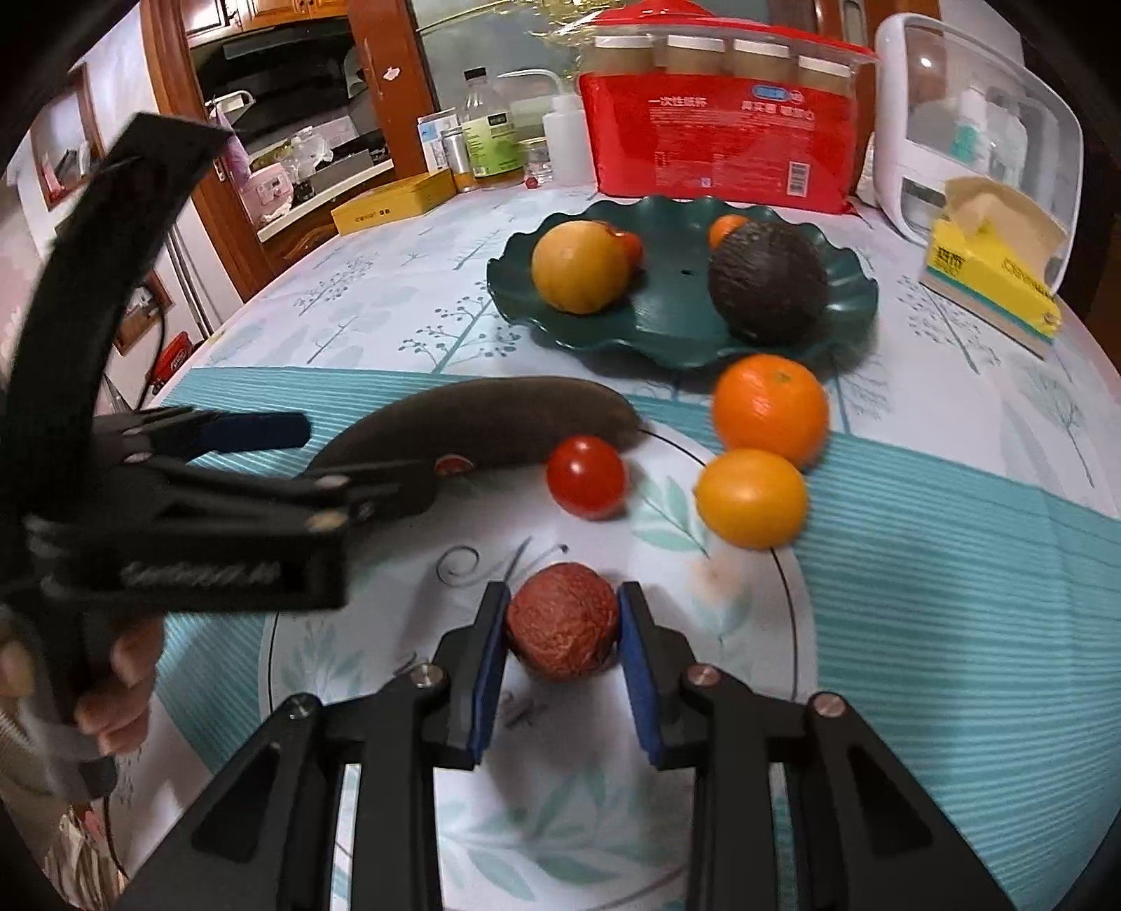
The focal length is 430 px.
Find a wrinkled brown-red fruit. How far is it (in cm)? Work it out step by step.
Location: (562, 618)
Endpoints: (531, 665), (598, 575)
Span in the image = √((598 - 531)² + (665 - 575)²) = 112 px
Physical span ≈ 2.9 cm
Depth = focal length × physical span / span in the image = 430 × 2.9 / 112 = 11.1 cm
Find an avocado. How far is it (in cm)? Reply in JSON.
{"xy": [768, 286], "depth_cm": 15.5}
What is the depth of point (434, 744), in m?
0.064
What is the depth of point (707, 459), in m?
0.159
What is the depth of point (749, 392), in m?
0.134
